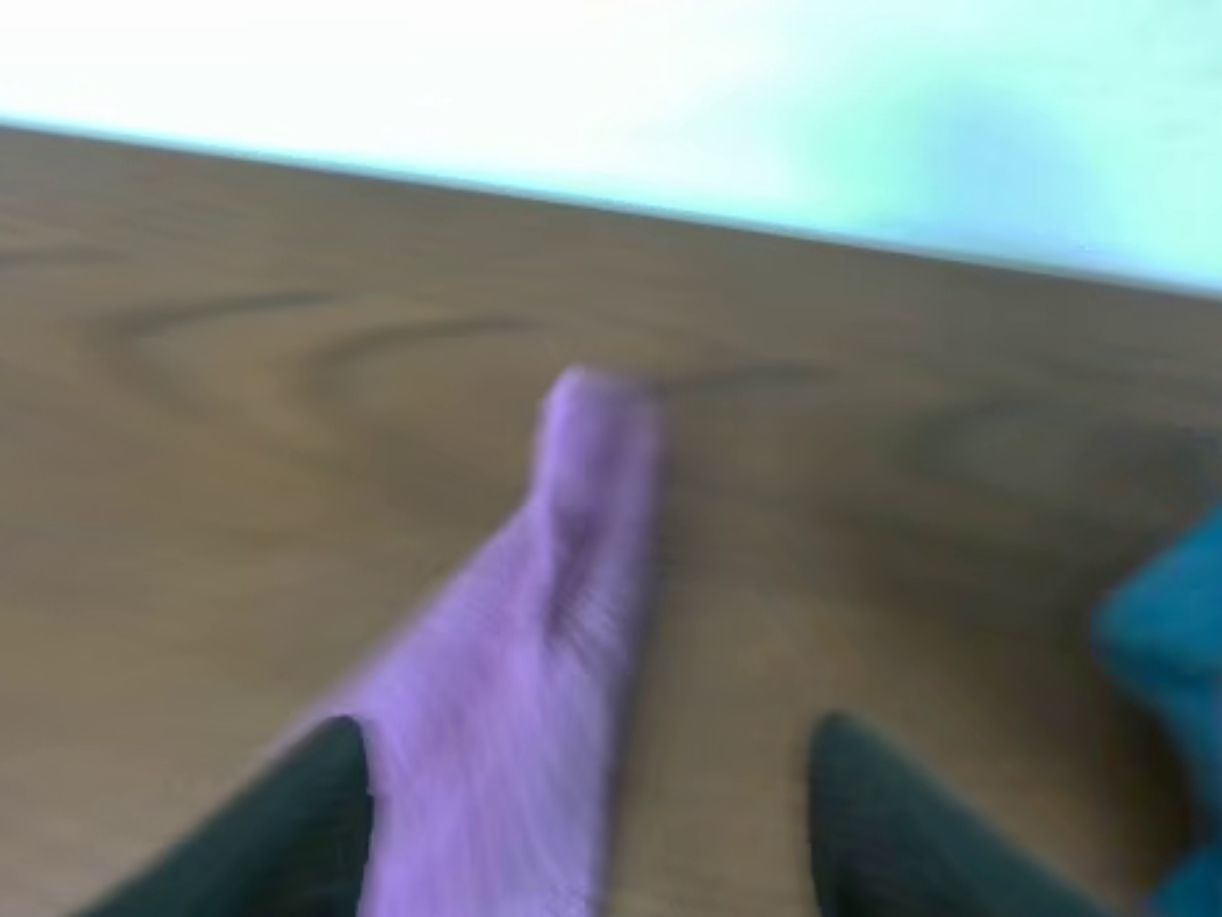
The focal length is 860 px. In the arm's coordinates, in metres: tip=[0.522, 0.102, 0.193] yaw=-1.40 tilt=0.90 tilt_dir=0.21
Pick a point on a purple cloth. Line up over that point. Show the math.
Purple cloth: pixel (488, 699)
Going straight down, the gripper lands at: (604, 863)
Offset right in the picture ≈ -0.037 m
Offset up in the picture ≈ 0.048 m
Picture right, in the arm's axes = (cos(yaw), sin(yaw)) = (cos(-1.40), sin(-1.40)) = (0.170, -0.985)
Picture up, in the arm's axes = (-sin(yaw), cos(yaw)) = (0.985, 0.170)
Move = offset right × picture right + offset up × picture up = -0.037 × (0.170, -0.985) + 0.048 × (0.985, 0.170) = (0.041, 0.045) m
New position = tip + move = (0.522, 0.102) + (0.041, 0.045) = (0.563, 0.147) m
Distance to move = √(0.041² + 0.045²) = 0.061 m
Lined up before moving (within 0.02 m)? 0.061 ≥ 0.02, so no
